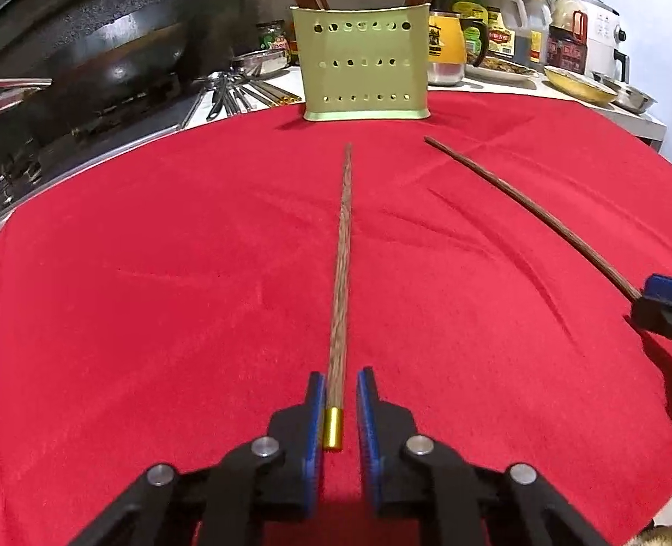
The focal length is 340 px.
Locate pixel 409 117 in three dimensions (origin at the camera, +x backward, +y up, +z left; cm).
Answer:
(-33.2, 17.1, -7.9)

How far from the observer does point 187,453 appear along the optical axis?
11.1 cm

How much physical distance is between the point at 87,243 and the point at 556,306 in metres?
0.337

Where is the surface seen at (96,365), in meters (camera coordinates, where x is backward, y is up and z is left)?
(-0.143, -0.047, 0.129)

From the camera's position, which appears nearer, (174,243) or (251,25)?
(174,243)

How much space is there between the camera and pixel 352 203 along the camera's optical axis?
0.720ft

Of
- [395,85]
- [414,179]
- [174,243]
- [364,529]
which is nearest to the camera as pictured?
[364,529]

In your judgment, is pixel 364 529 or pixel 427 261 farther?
pixel 427 261

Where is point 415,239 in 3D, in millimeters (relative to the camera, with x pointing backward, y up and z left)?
(-190, 20, -46)

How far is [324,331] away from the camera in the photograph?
0.149 metres

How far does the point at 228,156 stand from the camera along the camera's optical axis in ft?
0.978

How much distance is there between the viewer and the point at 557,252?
0.175 meters

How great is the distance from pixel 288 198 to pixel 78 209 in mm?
243

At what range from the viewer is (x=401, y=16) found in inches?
10.02

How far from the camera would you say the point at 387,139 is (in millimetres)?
295

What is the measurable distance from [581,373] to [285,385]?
0.440 ft

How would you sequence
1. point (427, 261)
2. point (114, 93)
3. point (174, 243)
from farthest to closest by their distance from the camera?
point (114, 93), point (174, 243), point (427, 261)

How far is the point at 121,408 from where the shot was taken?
12.5cm

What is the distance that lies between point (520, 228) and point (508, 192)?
44 millimetres

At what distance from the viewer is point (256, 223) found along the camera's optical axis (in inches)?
8.41

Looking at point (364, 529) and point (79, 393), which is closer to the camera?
point (364, 529)

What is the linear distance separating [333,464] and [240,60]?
711mm

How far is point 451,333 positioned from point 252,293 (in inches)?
3.94
